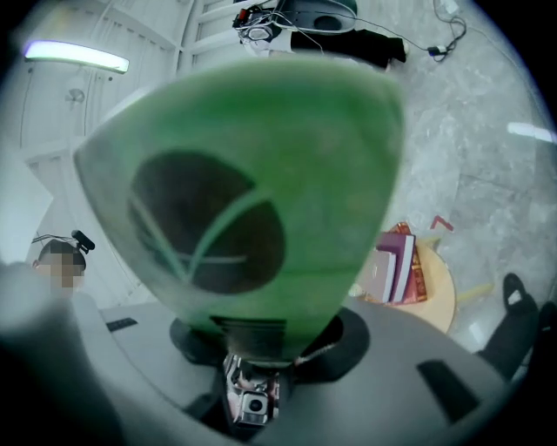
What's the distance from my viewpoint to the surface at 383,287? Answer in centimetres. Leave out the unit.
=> 30.0
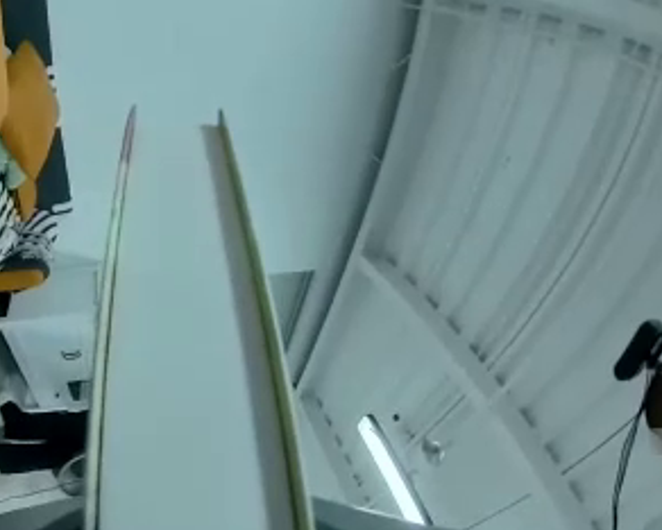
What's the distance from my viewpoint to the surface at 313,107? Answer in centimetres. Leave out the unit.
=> 211.5
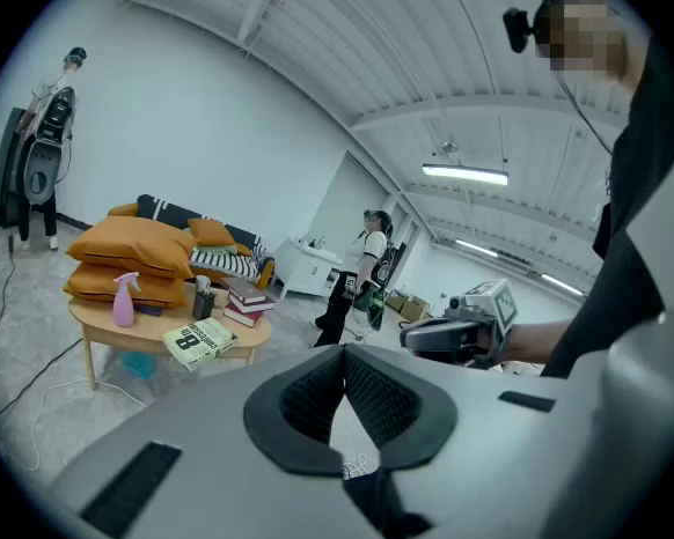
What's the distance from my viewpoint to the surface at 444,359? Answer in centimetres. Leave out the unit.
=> 21.0
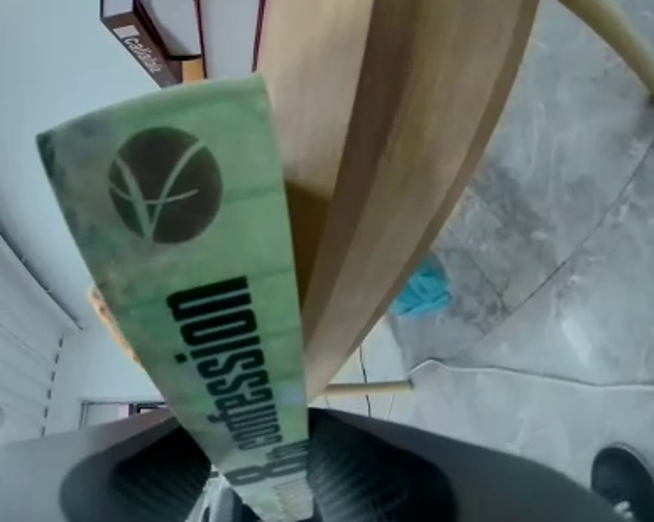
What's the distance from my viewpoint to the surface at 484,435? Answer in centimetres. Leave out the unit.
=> 46.5
